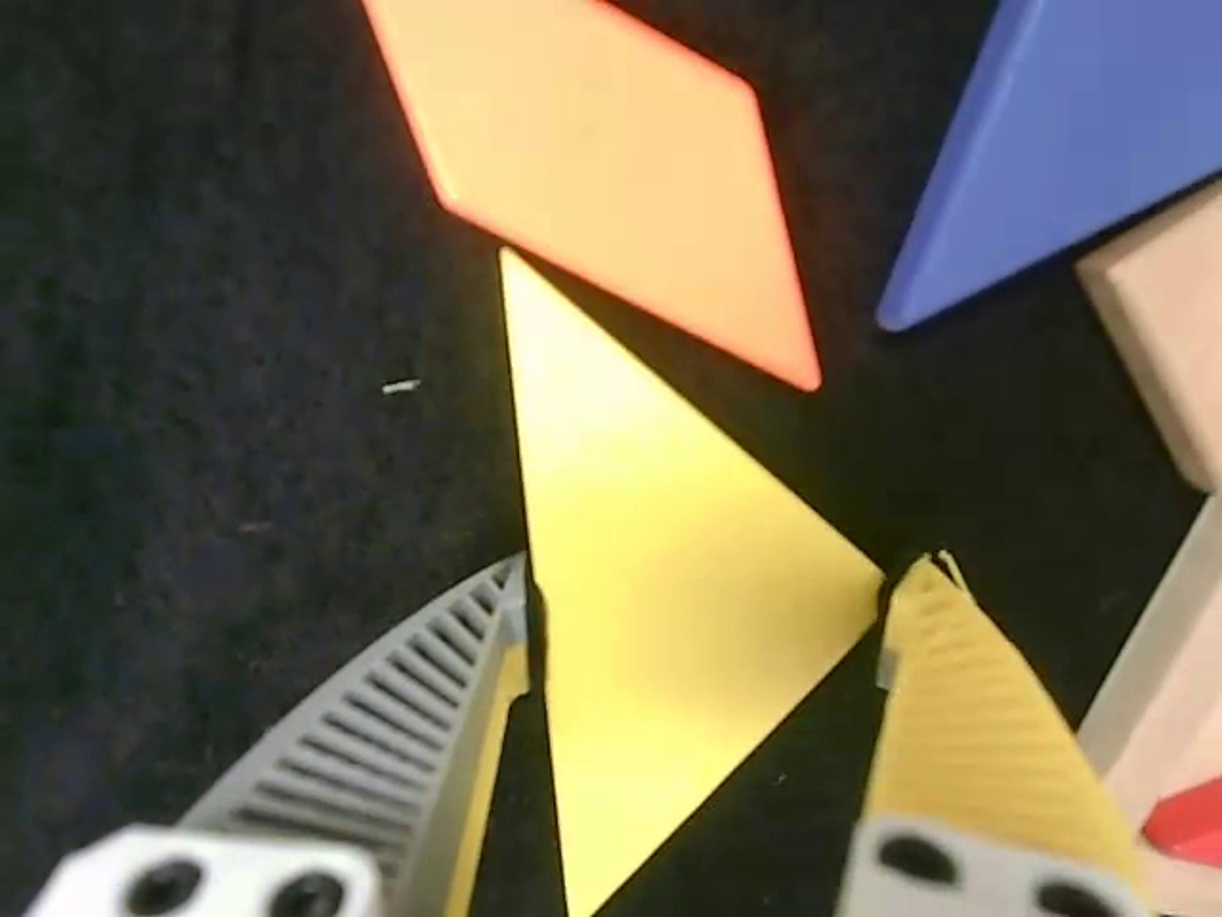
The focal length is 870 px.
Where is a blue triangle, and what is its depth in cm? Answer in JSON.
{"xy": [1089, 115], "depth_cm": 9.1}
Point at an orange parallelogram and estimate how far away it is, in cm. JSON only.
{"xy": [575, 132], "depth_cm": 9.5}
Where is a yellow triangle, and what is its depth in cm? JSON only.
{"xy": [701, 597], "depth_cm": 11.4}
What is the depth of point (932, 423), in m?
0.110
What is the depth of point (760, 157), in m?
0.097
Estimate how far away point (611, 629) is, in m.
0.115
